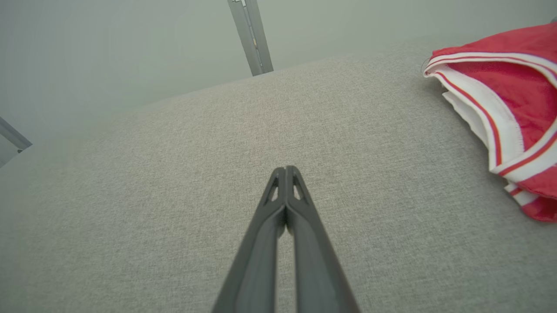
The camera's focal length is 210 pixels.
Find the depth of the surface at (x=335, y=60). roughly 395 mm
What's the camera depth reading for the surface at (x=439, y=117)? roughly 219 mm
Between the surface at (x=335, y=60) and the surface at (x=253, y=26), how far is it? roughly 366 mm
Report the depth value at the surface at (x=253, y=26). roughly 637 mm
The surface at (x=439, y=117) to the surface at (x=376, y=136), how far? roughly 70 mm
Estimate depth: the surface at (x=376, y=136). roughly 218 mm
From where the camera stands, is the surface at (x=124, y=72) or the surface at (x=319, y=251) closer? the surface at (x=319, y=251)
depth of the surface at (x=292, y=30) roughly 647 mm
